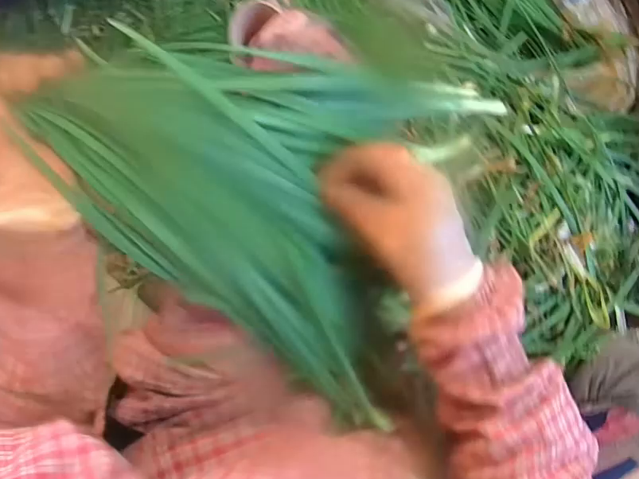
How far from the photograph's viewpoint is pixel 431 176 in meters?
0.312

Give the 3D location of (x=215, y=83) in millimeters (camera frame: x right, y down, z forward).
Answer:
(-65, -99, 296)

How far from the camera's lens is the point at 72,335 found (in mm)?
269

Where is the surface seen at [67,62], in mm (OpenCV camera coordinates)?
(-149, -107, 251)

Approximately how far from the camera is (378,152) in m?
0.319

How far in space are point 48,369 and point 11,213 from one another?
102mm

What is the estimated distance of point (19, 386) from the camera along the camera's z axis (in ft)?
0.827

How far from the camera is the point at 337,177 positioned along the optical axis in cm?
32.0

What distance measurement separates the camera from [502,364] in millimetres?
295

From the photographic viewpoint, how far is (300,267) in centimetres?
32.7

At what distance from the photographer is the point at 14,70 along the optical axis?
235mm

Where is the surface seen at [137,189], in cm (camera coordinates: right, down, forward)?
(-10.7, -2.9, 27.4)

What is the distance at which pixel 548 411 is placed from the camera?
28.8 cm

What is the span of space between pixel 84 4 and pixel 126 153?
57.0 centimetres

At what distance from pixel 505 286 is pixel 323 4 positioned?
58.1 centimetres
